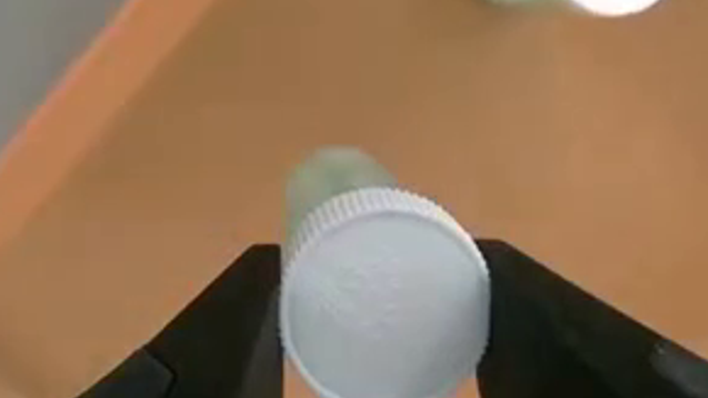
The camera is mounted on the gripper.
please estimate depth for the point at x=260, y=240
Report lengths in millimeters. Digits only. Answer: 223
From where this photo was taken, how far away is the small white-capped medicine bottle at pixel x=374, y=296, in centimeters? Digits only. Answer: 10.5
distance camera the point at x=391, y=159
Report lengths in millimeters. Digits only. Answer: 223
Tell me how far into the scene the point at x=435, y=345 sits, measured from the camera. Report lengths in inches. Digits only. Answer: 4.2
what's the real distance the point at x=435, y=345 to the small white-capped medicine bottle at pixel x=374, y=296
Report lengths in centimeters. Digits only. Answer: 1.1
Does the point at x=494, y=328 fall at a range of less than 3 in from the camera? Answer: No
